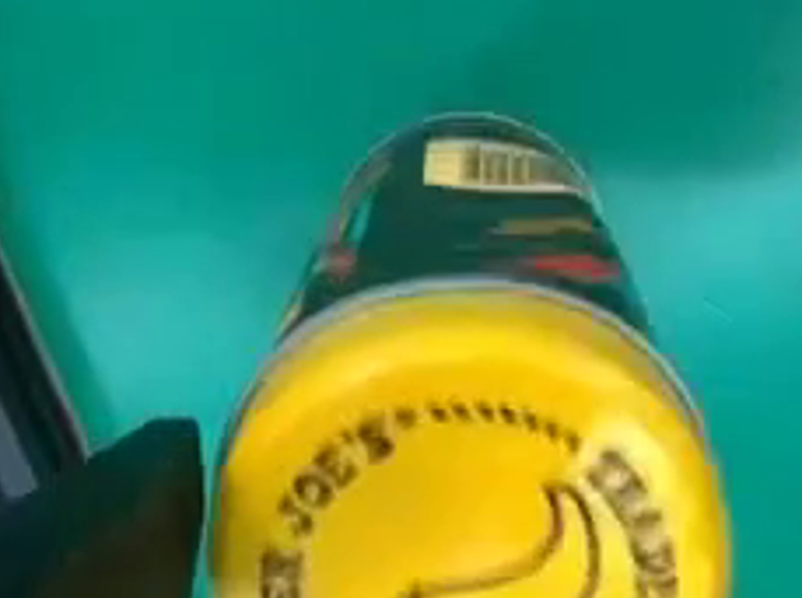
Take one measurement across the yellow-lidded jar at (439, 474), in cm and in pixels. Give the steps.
True size ≈ 4.6 cm
Edges: (210, 583), (666, 368)
Apparent size = sqrt((666 - 210)^2 + (583 - 368)^2) = 504 px
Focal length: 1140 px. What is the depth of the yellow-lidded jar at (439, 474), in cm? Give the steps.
Depth = focal length * true size / apparent size = 1140 * 4.6 / 504 = 10.4 cm
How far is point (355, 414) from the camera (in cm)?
10.0
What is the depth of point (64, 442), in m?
0.222
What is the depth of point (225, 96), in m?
0.204
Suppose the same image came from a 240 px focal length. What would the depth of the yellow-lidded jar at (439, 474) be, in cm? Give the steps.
Depth = focal length * true size / apparent size = 240 * 4.6 / 504 = 2.2 cm
